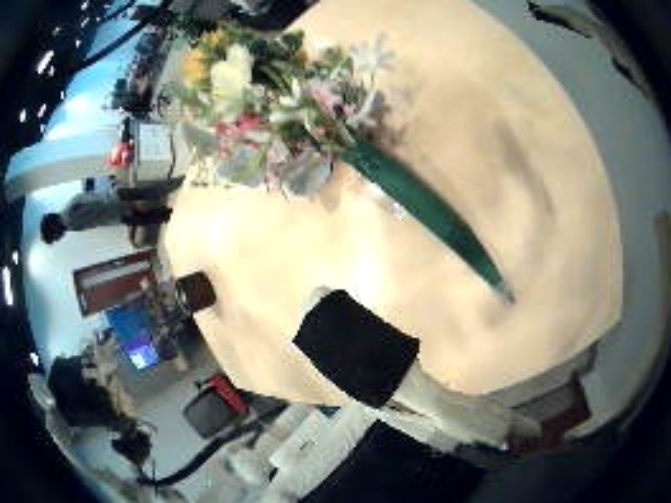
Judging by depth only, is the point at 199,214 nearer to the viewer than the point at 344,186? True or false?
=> False.
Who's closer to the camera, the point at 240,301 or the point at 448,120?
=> The point at 448,120.
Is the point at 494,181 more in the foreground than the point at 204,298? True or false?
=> True.
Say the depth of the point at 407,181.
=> 167 mm.
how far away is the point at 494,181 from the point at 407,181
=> 112 mm.
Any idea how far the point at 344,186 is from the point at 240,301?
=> 388 mm.
